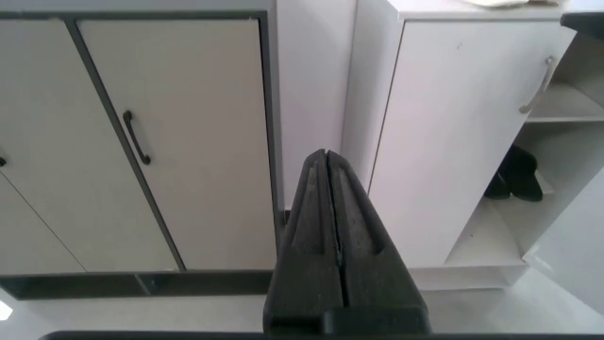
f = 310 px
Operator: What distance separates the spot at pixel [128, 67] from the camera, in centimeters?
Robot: Depth: 32.5 cm.
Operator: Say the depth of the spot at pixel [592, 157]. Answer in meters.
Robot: It's 0.471 m away.
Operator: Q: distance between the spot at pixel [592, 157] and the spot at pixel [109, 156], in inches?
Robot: ~27.6 in
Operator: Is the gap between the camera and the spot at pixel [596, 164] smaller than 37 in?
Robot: Yes
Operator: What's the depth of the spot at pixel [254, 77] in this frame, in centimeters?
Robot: 34.2 cm or so.
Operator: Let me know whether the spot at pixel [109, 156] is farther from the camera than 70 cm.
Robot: No
